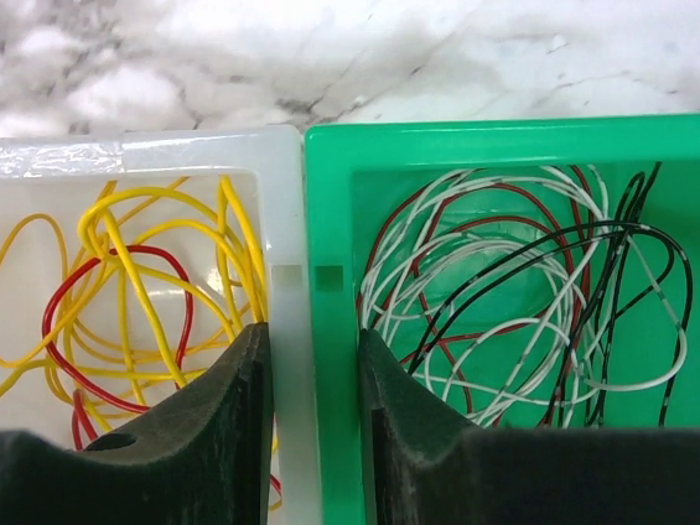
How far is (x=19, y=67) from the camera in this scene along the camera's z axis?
21.1 cm

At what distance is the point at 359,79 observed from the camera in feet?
0.698

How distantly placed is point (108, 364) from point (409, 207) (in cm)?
13.8

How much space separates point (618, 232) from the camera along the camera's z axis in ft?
0.627

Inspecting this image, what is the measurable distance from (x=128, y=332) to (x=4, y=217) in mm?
64

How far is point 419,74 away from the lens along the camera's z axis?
0.213 meters

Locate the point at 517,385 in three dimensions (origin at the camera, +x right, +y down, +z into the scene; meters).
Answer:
(0.067, 0.049, 0.216)

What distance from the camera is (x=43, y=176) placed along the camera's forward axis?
121 millimetres

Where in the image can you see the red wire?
[161,254]

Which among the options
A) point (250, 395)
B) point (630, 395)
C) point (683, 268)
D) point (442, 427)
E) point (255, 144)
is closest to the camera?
point (442, 427)

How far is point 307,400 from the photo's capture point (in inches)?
5.28

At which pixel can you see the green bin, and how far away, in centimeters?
[576, 126], 12.0 centimeters

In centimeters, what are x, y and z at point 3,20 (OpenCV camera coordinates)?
(-13.7, -9.6, 20.9)

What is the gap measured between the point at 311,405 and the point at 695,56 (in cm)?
20.2

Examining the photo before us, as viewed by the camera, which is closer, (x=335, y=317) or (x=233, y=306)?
(x=335, y=317)

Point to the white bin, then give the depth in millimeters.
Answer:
(31,157), 121 millimeters

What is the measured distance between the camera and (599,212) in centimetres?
20.1

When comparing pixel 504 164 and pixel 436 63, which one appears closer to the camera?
pixel 504 164

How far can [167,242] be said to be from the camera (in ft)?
0.699

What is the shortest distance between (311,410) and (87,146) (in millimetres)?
82
